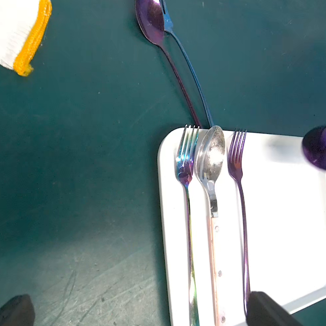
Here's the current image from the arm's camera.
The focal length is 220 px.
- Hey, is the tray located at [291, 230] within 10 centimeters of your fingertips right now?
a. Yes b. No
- b
